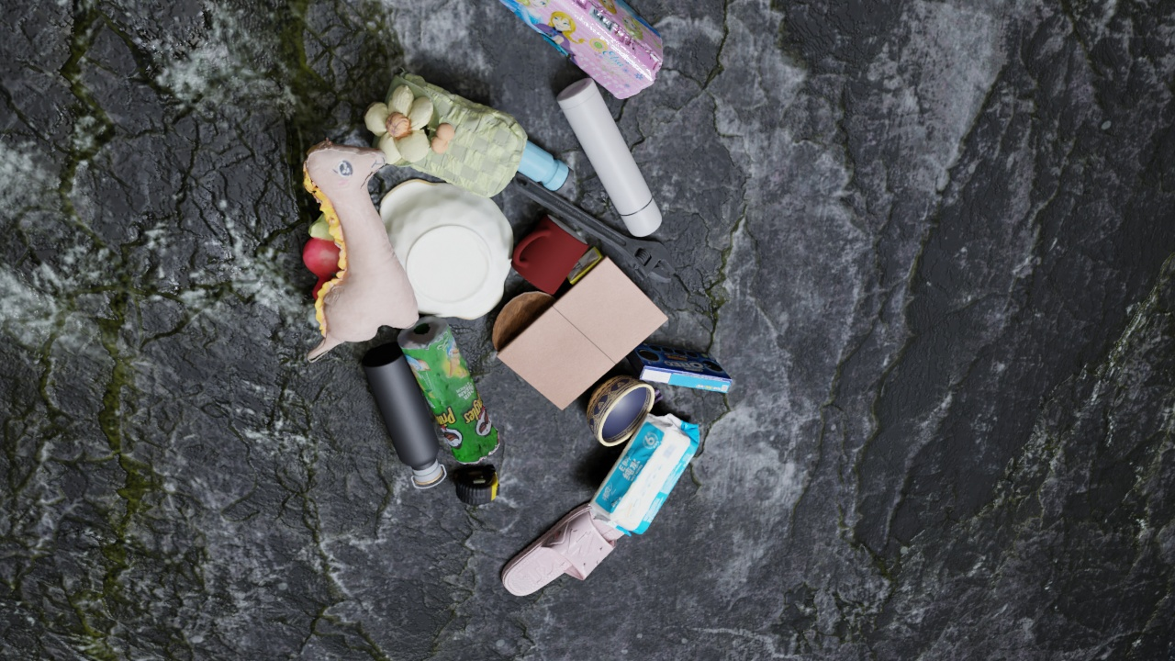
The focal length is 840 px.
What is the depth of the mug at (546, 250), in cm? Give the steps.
Edges: (567, 227), (527, 281)
Physical size across the view: about 8.9 cm
Apparent size = sqrt((567 - 527)^2 + (281 - 227)^2) = 67 px
Depth = focal length * physical size / apparent size = 840 * 8.9 / 67 = 111.6 cm
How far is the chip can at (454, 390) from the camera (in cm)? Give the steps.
Edges: (418, 322), (483, 458)
Physical size across the view: about 21.0 cm
Apparent size = sqrt((483 - 418)^2 + (458 - 322)^2) = 151 px
Depth = focal length * physical size / apparent size = 840 * 21.0 / 151 = 116.8 cm
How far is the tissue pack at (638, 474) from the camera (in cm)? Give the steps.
Edges: (680, 419), (610, 525)
Physical size across the view: about 19.9 cm
Apparent size = sqrt((680 - 610)^2 + (525 - 419)^2) = 127 px
Depth = focal length * physical size / apparent size = 840 * 19.9 / 127 = 131.6 cm
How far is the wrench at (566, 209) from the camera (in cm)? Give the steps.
Edges: (517, 175), (673, 274)
Physical size across the view: about 25.3 cm
Apparent size = sqrt((673 - 517)^2 + (274 - 175)^2) = 185 px
Depth = focal length * physical size / apparent size = 840 * 25.3 / 185 = 114.9 cm
